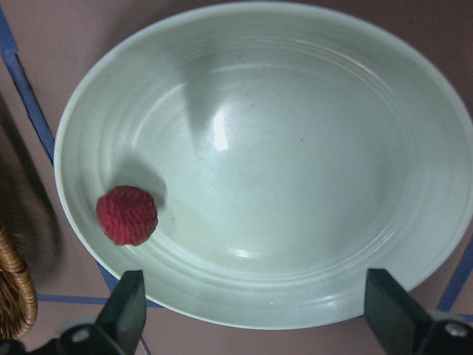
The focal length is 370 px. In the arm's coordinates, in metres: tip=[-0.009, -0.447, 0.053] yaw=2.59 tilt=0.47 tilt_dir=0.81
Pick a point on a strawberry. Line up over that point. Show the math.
Strawberry: at (126, 210)
Where the gripper would land: (259, 202)
Offset right in the image ≈ -0.070 m
Offset up in the image ≈ 0.001 m
Image right, in the arm's axes = (cos(yaw), sin(yaw)) = (cos(2.59), sin(2.59)) = (-0.852, 0.524)
Image up, in the arm's axes = (-sin(yaw), cos(yaw)) = (-0.524, -0.852)
Move = offset right × image right + offset up × image up = -0.070 × (-0.852, 0.524) + 0.001 × (-0.524, -0.852) = (0.059, -0.038) m
New position = tip + move = (-0.009, -0.447) + (0.059, -0.038) = (0.050, -0.485) m
Distance to move = √(0.059² + (-0.038)²) = 0.070 m
Lined up before the move (within 0.02 m)? 0.070 ≥ 0.02, so no
